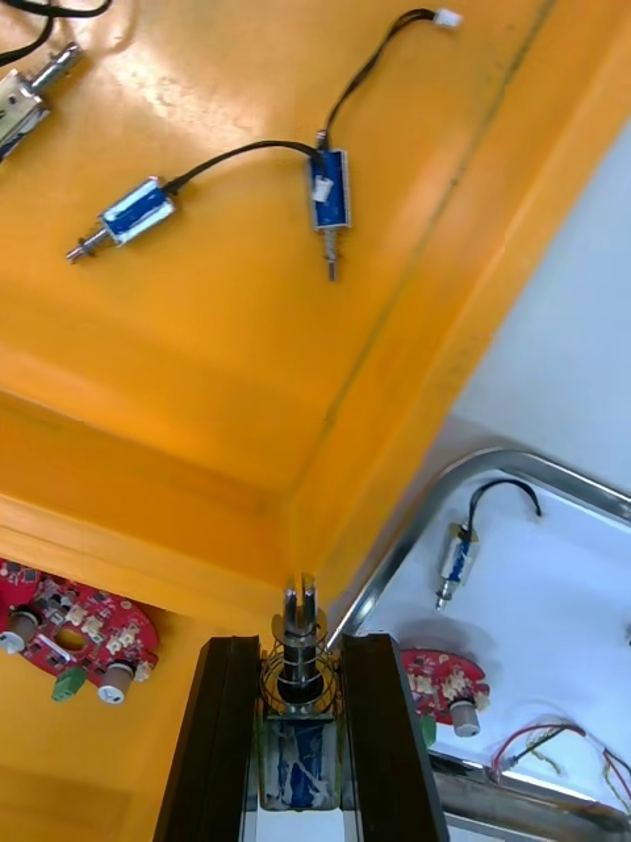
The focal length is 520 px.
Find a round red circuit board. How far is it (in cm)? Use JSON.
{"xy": [434, 682], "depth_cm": 31.7}
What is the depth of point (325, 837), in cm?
39.6
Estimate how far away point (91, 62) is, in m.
0.20
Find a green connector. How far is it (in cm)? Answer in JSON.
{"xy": [71, 682], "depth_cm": 29.8}
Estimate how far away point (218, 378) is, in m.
0.25
